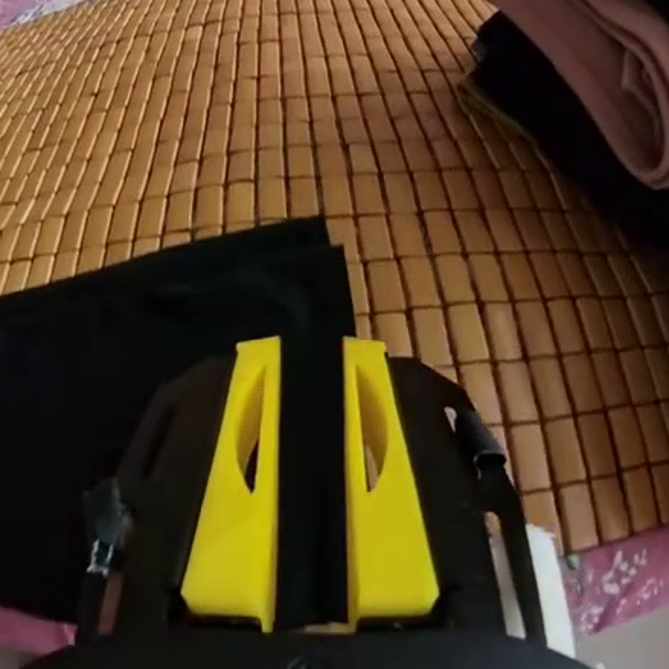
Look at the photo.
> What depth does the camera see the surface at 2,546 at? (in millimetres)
220 mm
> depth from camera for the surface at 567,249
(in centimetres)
32.0 cm
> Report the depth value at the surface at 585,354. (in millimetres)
283 mm
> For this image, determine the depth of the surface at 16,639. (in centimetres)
21.9 cm
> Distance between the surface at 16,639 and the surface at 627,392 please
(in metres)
0.496 m
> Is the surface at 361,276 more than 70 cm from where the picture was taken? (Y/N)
N
